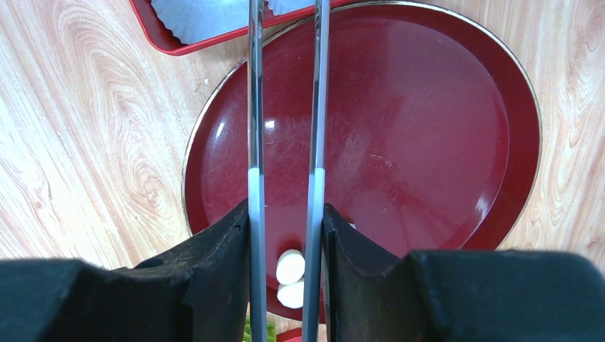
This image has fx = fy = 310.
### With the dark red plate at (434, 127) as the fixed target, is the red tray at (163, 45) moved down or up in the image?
down

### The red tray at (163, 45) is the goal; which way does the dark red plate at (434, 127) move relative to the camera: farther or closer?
closer

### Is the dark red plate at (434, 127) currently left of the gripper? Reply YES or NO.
NO

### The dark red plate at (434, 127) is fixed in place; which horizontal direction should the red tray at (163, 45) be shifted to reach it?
right

